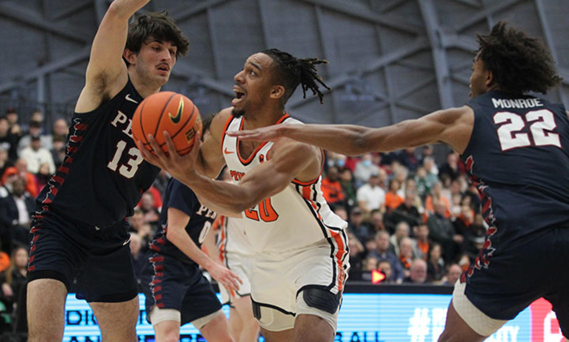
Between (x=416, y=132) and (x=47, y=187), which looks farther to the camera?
(x=47, y=187)

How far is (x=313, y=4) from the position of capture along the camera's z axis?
2067 centimetres

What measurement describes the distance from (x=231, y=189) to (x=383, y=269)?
7.51 metres

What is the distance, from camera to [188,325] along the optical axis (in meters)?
7.58

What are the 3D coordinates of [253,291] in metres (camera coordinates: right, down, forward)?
(-0.22, 0.83, 4.85)

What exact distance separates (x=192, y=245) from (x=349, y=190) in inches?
350

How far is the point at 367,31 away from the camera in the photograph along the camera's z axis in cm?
2097

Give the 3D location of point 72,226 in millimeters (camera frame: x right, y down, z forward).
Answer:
(-1380, 362, 4578)

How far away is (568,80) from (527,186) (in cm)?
1826

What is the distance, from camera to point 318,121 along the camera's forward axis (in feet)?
66.8

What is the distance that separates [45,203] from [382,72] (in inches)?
682

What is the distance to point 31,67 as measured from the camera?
1856 centimetres

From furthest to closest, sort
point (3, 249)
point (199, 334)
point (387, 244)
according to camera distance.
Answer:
point (387, 244)
point (3, 249)
point (199, 334)

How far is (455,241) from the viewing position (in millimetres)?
13508

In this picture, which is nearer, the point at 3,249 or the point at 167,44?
the point at 167,44

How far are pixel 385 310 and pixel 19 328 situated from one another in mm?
4054

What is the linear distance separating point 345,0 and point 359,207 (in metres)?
9.08

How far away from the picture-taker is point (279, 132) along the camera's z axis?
12.8 ft

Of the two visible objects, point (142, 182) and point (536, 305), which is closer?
point (142, 182)

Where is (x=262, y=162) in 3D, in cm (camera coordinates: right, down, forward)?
(-14, -5, 445)

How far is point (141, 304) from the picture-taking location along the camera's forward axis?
746 cm

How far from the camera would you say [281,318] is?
4738mm

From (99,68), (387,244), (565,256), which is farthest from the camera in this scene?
(387,244)
